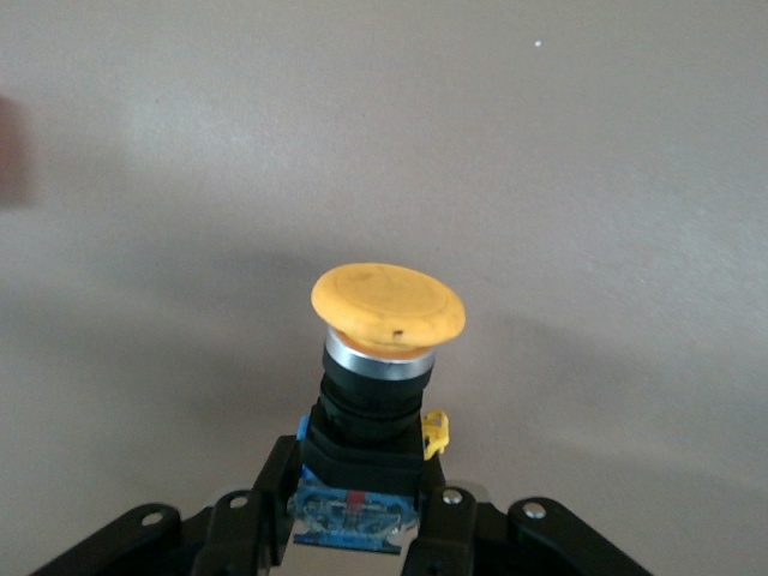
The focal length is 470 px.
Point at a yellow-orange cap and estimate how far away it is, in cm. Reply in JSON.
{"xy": [396, 312], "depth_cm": 12.2}
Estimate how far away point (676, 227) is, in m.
0.208
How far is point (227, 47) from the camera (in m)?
0.235
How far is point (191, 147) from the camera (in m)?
0.242
